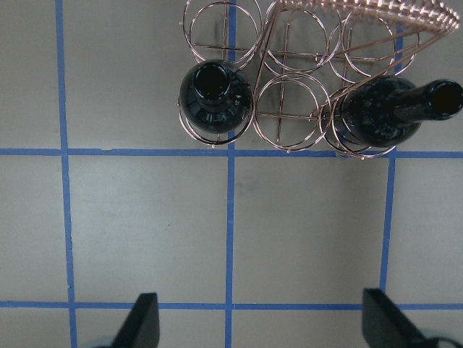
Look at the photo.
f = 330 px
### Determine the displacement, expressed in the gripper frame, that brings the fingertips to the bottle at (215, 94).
2.4 centimeters left, 10.7 centimeters up, 8.3 centimeters forward.

